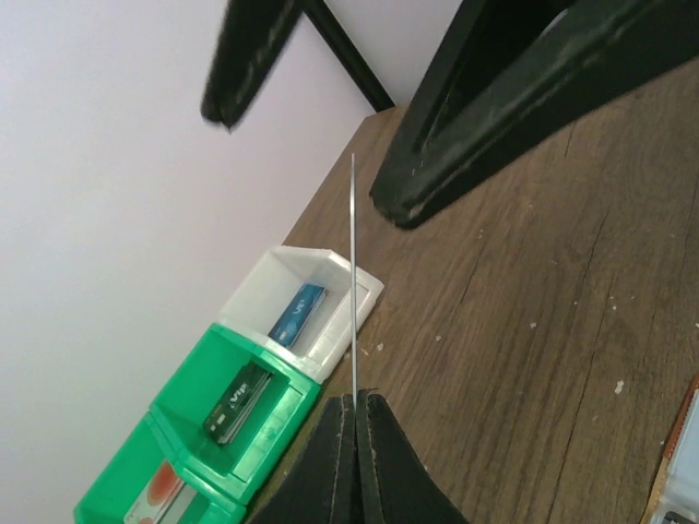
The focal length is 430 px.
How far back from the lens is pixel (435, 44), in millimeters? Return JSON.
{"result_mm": 731}
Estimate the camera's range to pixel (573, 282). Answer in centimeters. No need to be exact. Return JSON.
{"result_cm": 34}
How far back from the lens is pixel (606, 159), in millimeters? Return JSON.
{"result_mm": 397}
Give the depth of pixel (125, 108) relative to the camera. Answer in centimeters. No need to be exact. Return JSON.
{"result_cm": 58}
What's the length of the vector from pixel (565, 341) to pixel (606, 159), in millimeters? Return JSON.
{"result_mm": 194}
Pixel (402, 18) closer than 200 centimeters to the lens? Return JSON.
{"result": true}
